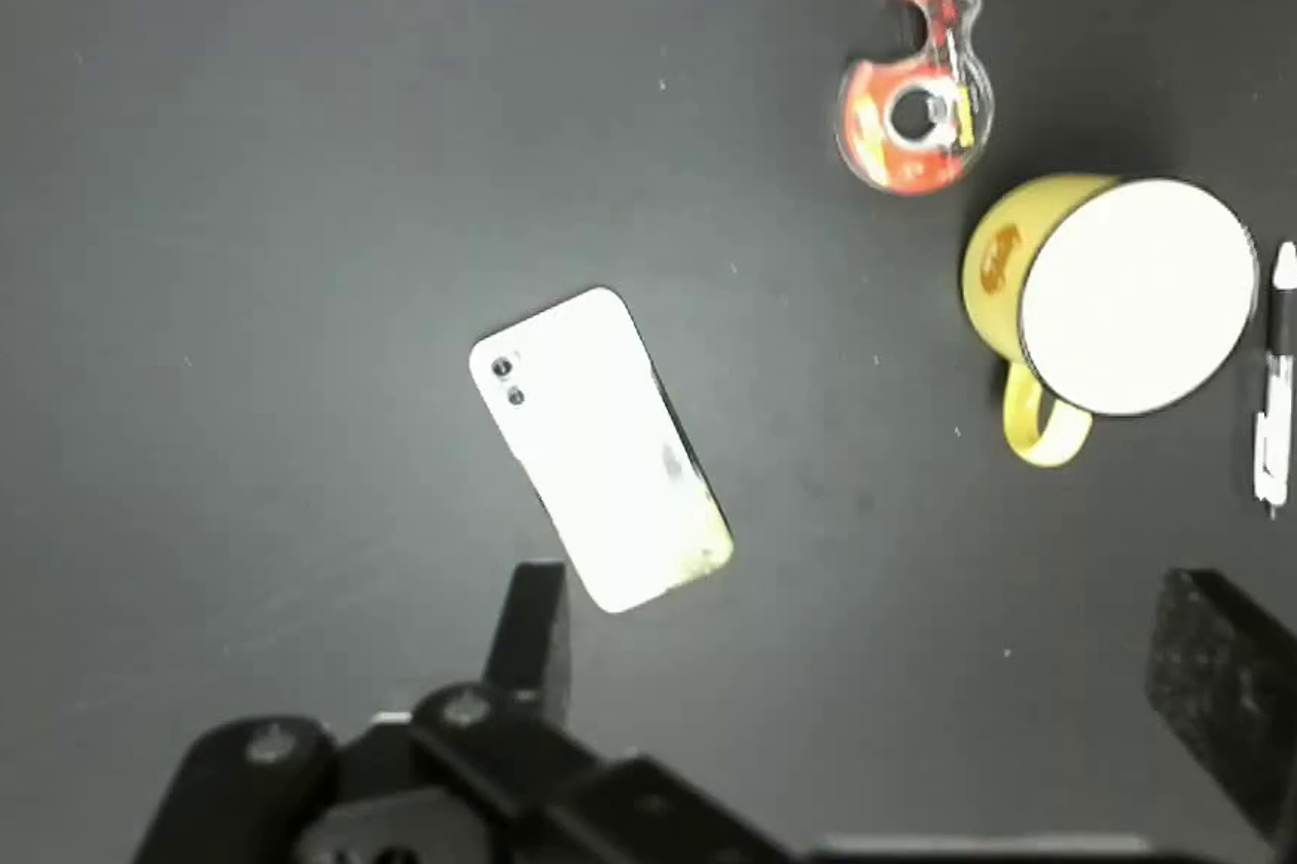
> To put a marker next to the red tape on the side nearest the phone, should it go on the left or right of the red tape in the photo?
Left
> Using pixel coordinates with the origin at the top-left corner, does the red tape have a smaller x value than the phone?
No
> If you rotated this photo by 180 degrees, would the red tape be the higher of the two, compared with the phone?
No
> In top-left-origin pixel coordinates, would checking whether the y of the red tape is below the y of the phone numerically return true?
Yes
